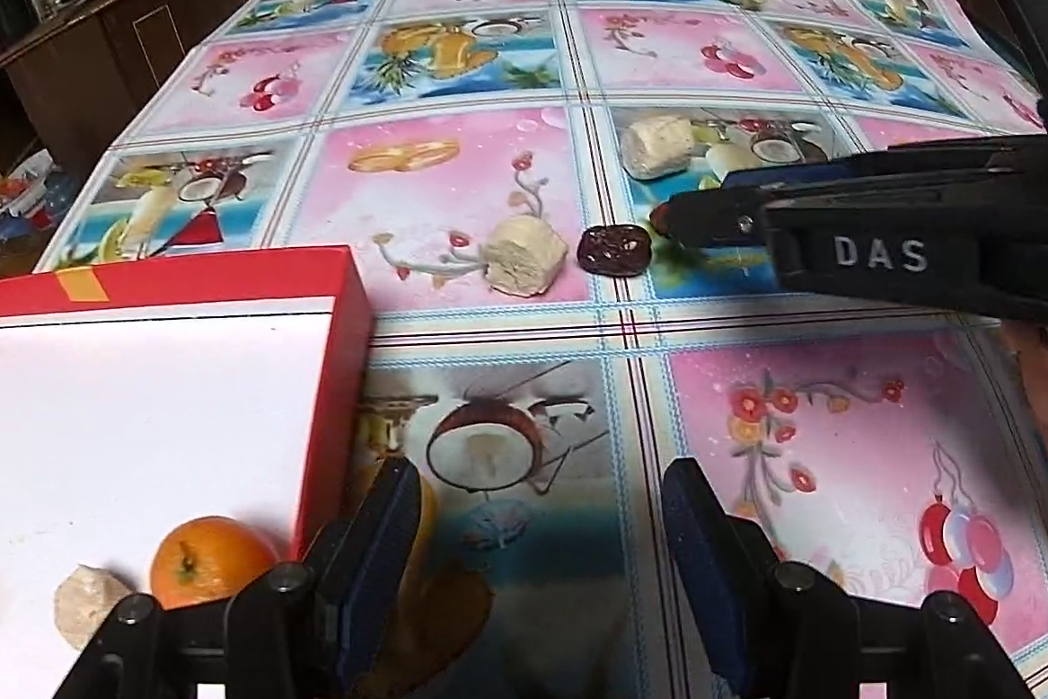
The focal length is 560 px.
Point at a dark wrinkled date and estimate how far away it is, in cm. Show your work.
Location: (614, 251)
Endpoints: (577, 251), (650, 251)
Span in the image = 650 - 577 = 73 px
True span ≈ 2.5 cm
Depth = focal length × true span / span in the image = 560 × 2.5 / 73 = 19.2 cm
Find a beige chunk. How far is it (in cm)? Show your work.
Location: (524, 251)
Endpoints: (489, 240), (556, 273)
Span in the image = √((556 - 489)² + (273 - 240)²) = 75 px
True span ≈ 2.5 cm
Depth = focal length × true span / span in the image = 560 × 2.5 / 75 = 18.7 cm
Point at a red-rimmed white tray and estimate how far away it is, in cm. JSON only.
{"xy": [75, 413], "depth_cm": 14.9}
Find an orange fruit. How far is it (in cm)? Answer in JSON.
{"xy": [205, 559], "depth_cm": 9.6}
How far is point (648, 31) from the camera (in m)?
0.334
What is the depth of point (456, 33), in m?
0.338
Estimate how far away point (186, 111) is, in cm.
28.8
